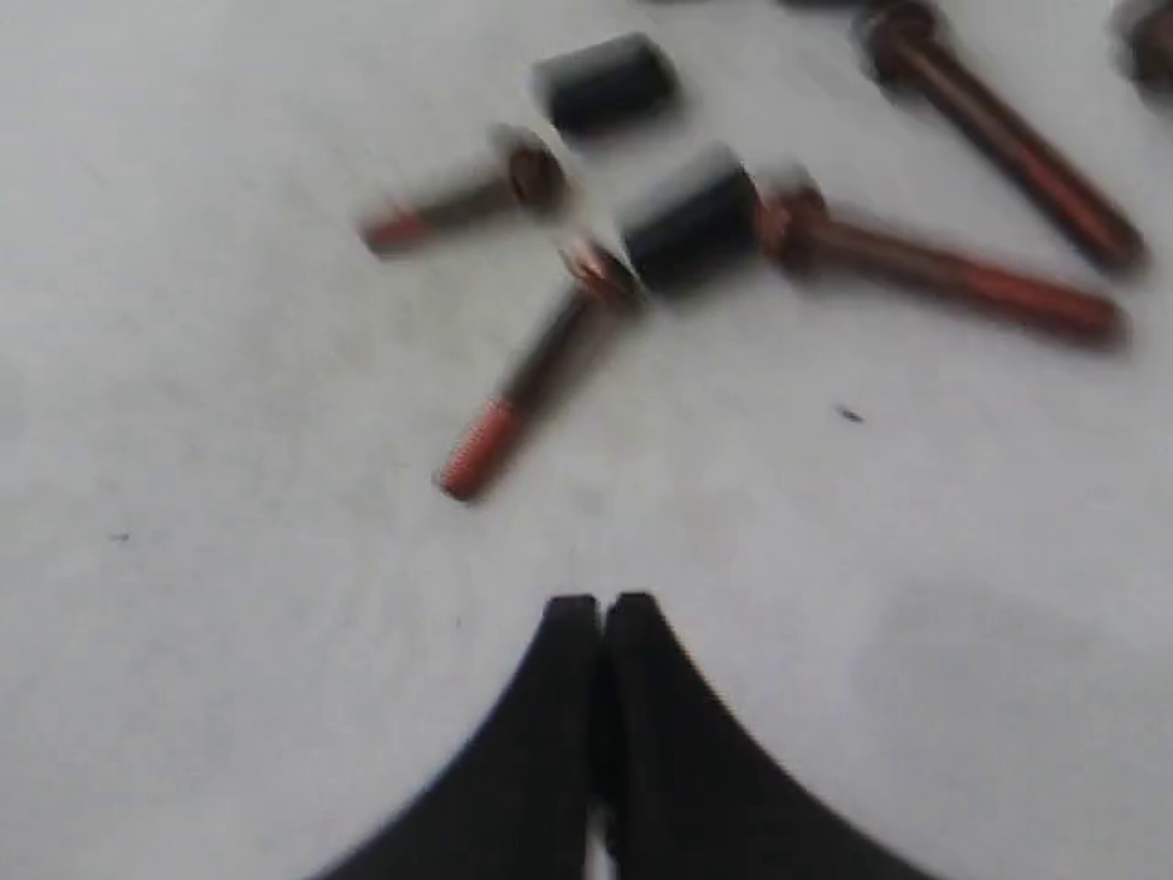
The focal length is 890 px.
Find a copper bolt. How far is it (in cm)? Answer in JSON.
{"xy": [800, 237], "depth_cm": 20.0}
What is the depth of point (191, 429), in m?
0.310
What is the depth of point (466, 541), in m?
0.226
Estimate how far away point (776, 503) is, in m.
0.188
